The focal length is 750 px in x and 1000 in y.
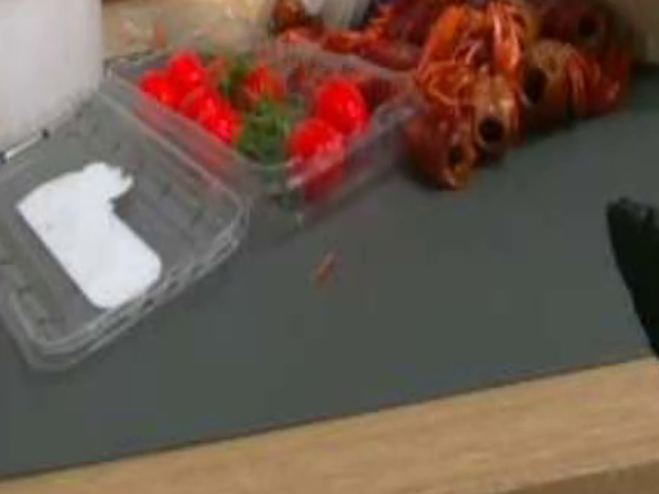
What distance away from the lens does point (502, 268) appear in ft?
1.005

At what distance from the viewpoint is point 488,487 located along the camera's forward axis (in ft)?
0.738

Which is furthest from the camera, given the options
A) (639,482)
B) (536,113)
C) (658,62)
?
(658,62)

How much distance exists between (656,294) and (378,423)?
143mm

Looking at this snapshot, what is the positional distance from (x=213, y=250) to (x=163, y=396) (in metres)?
0.059

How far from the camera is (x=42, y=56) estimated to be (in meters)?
0.453

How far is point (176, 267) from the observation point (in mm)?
307

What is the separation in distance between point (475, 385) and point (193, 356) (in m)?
0.102

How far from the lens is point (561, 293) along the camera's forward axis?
291mm

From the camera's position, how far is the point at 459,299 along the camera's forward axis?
11.54 inches

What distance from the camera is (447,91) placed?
0.383 meters

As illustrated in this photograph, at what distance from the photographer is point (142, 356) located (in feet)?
0.930

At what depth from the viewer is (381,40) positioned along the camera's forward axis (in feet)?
1.452

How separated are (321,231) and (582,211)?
0.110 metres

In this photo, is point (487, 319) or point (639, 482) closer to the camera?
point (639, 482)

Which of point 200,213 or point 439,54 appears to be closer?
point 200,213

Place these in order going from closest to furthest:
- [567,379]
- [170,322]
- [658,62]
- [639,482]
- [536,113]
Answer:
[639,482] < [567,379] < [170,322] < [536,113] < [658,62]

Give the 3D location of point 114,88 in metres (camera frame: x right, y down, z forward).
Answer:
(-0.127, -0.071, 0.435)

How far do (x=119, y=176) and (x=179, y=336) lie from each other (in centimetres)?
12.3

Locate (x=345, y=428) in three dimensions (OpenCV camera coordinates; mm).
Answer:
(5, 44, 247)

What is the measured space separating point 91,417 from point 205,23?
294mm

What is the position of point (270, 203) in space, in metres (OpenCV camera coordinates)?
(-0.026, -0.014, 0.338)

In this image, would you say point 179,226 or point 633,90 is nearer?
point 179,226
